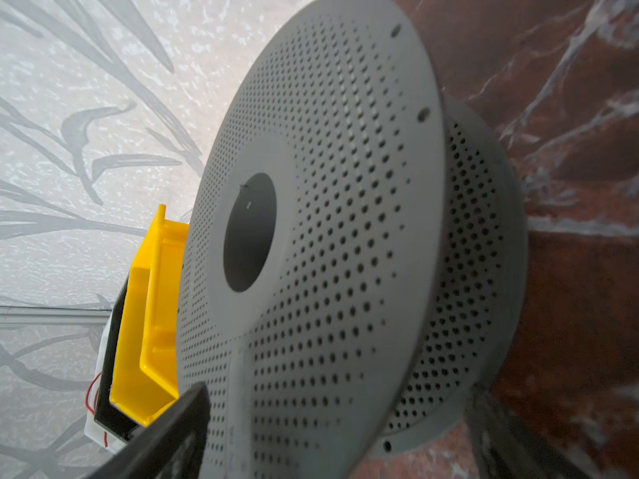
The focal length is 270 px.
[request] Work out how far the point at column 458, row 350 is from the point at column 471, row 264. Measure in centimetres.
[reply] 3.4
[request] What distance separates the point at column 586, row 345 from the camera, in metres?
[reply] 0.079
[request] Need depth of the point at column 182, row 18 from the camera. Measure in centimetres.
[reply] 29.5
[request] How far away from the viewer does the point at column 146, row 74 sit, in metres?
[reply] 0.333
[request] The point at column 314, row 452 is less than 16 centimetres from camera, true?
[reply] yes
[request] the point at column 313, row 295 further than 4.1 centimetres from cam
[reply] yes
